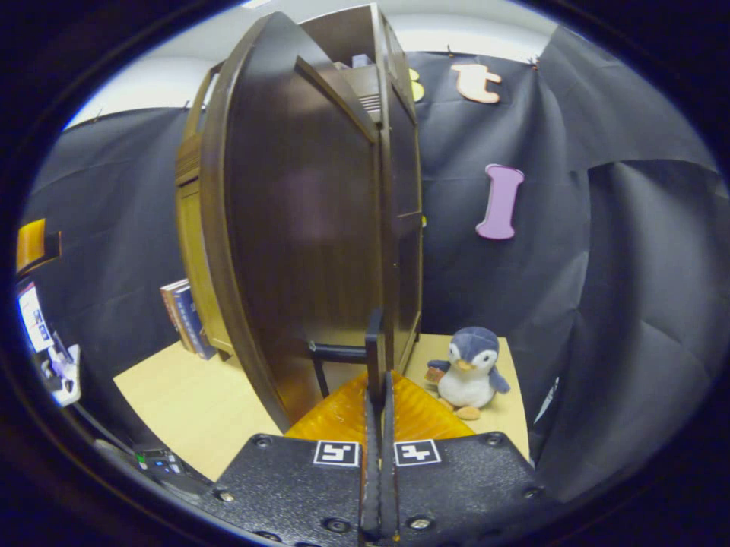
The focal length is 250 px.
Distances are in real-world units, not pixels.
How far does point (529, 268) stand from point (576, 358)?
17.42 inches

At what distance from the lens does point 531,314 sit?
78.2 centimetres

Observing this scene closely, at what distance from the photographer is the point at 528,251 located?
74.3 cm

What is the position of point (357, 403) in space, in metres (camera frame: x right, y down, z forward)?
(-0.005, 0.071, 0.102)

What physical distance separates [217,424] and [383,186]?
0.656 metres

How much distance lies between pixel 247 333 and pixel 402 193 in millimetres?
362

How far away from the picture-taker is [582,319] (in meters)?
0.598

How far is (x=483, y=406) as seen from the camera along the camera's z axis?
418 millimetres

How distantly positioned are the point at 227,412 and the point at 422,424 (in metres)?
0.597

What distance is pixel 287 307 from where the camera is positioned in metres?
0.147

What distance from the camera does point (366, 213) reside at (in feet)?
0.936

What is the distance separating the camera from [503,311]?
828 millimetres

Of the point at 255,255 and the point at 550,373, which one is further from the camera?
the point at 550,373

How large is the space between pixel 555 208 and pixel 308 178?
3.011ft

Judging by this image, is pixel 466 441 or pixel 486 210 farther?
pixel 486 210

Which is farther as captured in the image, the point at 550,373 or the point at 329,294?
the point at 550,373

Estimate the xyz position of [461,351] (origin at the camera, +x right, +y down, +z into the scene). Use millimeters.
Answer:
(176, 161, 396)

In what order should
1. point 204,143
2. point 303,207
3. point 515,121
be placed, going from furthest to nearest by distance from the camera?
1. point 515,121
2. point 303,207
3. point 204,143

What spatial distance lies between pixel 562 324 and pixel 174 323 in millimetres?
1442

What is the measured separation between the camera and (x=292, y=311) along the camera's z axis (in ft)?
0.500

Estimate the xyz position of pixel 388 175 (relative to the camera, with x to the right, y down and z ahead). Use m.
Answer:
(0.031, -0.158, 0.316)

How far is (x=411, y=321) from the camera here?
539 millimetres

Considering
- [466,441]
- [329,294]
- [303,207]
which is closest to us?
[466,441]
